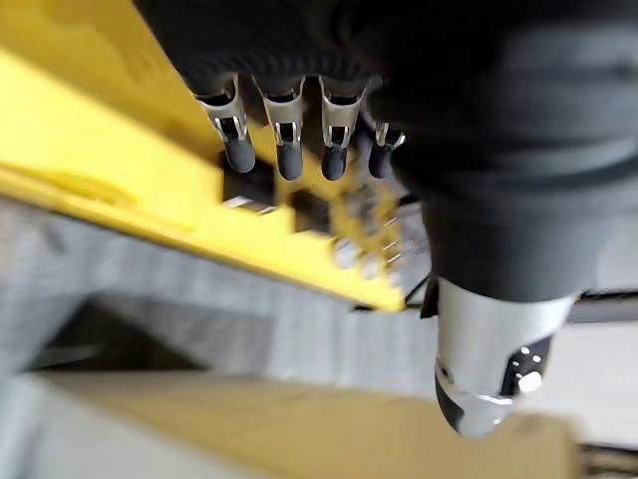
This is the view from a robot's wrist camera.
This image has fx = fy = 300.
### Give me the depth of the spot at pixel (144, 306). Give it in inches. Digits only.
22.3

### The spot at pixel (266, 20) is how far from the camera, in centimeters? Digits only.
5.9

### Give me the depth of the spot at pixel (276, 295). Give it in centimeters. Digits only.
84.0

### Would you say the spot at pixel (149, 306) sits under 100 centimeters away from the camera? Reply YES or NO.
YES

